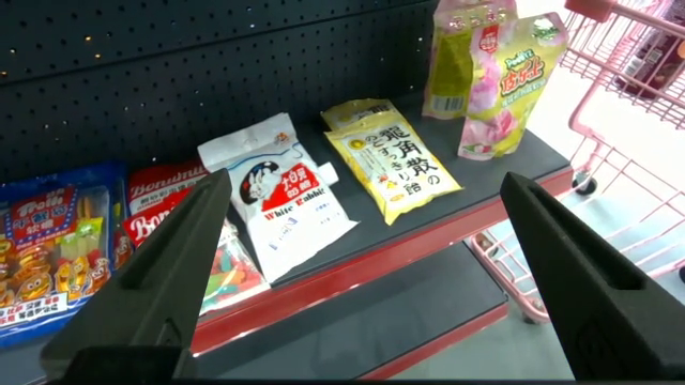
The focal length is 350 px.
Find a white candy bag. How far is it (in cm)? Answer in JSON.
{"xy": [291, 212], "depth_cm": 45.0}
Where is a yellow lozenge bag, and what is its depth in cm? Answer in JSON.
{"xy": [402, 175], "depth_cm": 50.7}
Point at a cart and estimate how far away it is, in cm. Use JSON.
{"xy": [600, 162], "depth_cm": 104.7}
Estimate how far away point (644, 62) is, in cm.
49.0
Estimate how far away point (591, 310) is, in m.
0.081
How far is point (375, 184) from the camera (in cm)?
49.8
